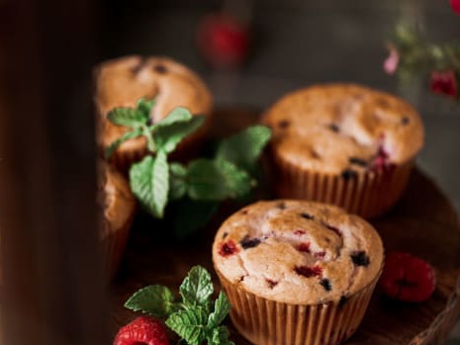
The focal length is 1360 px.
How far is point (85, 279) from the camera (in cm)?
36.8
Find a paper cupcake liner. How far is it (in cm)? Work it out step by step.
Pixel: (295, 319)
Endpoints: (231, 317), (360, 321)
Size in the image = √((360 − 231)² + (321 − 317)²) = 129 px
Real size ≈ 5.2 cm
Depth = focal length × real size ÷ size in the image = 1360 × 5.2 ÷ 129 = 54.8 cm
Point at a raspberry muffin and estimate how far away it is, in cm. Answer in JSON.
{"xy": [109, 205], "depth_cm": 58.3}
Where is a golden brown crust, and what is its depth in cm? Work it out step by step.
Pixel: (298, 252)
Endpoints: (213, 246), (383, 256)
Size in the image = √((383 − 213)² + (256 − 246)²) = 170 px
Real size ≈ 7.0 cm
Depth = focal length × real size ÷ size in the image = 1360 × 7.0 ÷ 170 = 56.0 cm
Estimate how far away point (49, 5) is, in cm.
33.5
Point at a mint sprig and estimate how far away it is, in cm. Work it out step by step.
Pixel: (193, 174)
Endpoints: (112, 142), (254, 184)
Size in the image = √((254 − 112)² + (184 − 142)²) = 148 px
Real size ≈ 6.5 cm
Depth = focal length × real size ÷ size in the image = 1360 × 6.5 ÷ 148 = 59.7 cm
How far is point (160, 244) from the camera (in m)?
0.611
